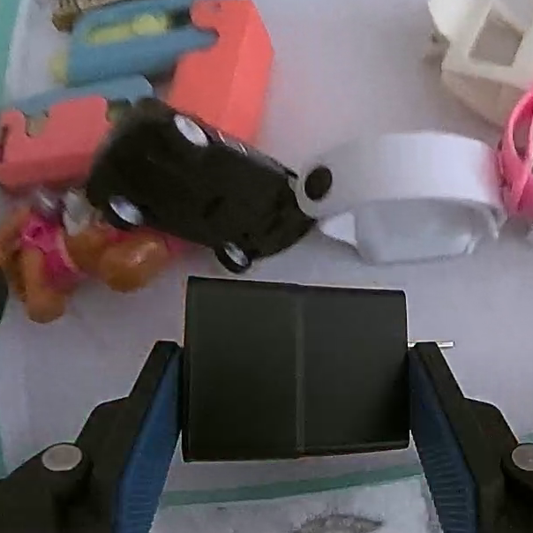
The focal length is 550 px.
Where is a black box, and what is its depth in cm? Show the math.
Position in the image: (296, 367)
Edges: (294, 284), (294, 459)
Size in pixels = 459 - 284 = 175 px
True size ≈ 3.9 cm
Distance from the camera = focal length * true size / size in pixels = 550 * 3.9 / 175 = 12.3 cm
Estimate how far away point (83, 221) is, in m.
0.16
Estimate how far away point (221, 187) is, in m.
0.15
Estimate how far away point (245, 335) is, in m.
0.12
